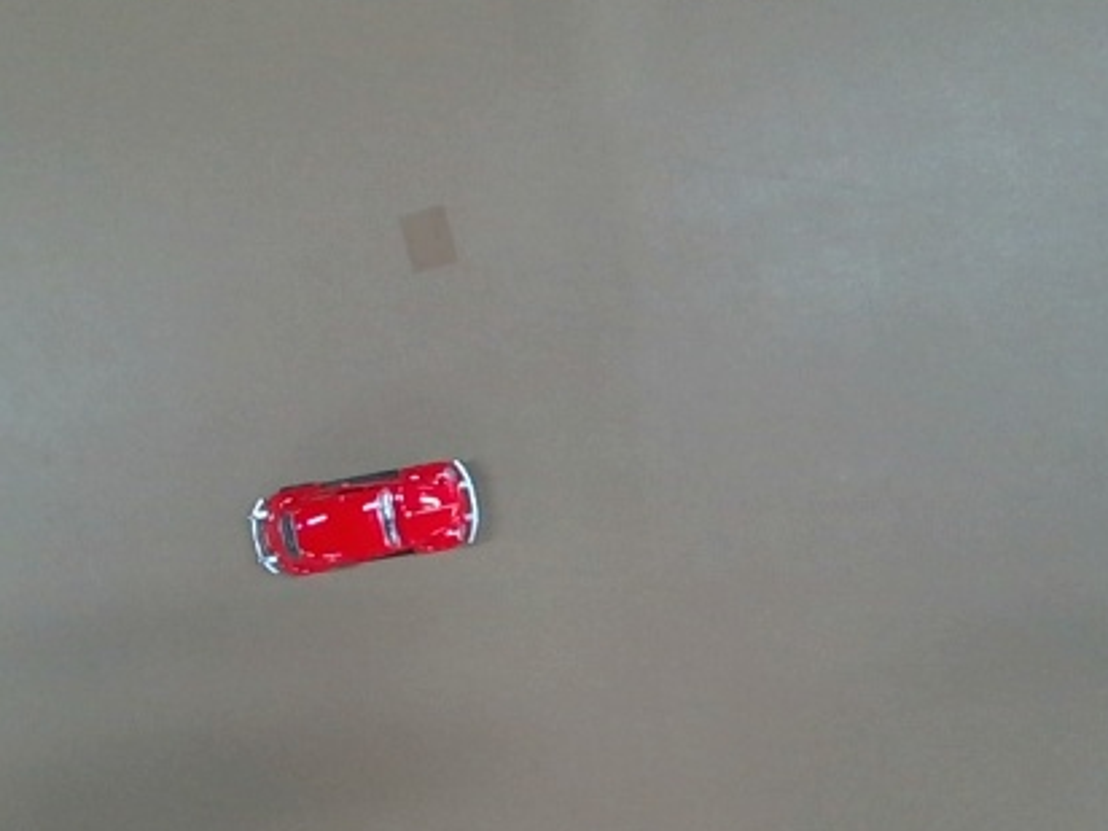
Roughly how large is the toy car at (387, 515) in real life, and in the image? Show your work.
Actual span ≈ 11.9 cm
Opposite edges: (254, 538), (477, 500)
Apparent span = √((477 - 254)² + (538 - 500)²) = 226 px
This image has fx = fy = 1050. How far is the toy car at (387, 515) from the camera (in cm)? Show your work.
Distance = focal length · actual span / apparent span = 1050 · 11.9 / 226 = 55.3 cm
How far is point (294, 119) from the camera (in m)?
0.52
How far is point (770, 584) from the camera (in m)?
0.54
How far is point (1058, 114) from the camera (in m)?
0.50
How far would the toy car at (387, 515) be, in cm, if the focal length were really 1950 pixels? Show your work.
Distance = focal length · actual span / apparent span = 1950 · 11.9 / 226 = 102.7 cm
